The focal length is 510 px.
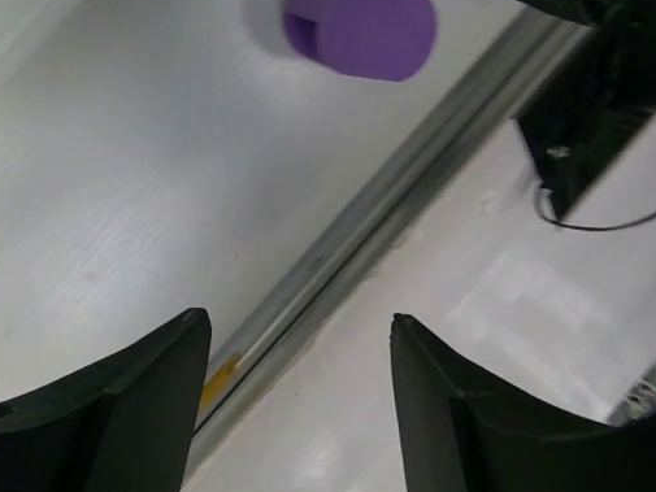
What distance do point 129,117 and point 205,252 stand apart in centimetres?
7.6

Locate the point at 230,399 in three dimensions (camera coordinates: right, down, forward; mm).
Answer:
(-61, 95, 312)

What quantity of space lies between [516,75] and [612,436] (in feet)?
1.054

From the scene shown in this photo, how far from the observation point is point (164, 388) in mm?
106

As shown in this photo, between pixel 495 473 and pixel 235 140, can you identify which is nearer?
pixel 495 473

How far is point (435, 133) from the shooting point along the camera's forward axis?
1.011 ft

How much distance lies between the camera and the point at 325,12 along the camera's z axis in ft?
0.674

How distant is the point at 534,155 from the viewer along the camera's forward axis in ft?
1.134

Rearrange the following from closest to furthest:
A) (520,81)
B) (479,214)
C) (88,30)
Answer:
(88,30)
(520,81)
(479,214)

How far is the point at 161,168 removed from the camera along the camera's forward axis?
0.230 meters

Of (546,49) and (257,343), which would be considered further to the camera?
(546,49)

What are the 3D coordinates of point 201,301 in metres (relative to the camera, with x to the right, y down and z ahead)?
(-0.067, 0.030, 0.270)

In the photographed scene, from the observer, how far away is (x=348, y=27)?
212 millimetres

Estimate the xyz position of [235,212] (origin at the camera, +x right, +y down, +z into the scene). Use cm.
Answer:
(-4.7, -1.7, 25.8)

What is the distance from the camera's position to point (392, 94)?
0.917 ft

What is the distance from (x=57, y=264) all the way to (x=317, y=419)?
20.3 centimetres

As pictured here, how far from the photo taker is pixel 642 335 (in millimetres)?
597

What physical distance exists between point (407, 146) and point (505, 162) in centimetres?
8.1

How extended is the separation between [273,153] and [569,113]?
0.213 meters

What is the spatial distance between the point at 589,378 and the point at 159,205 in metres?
0.524

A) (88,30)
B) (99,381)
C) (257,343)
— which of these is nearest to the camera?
(99,381)

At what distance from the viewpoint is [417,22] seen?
22.9 centimetres
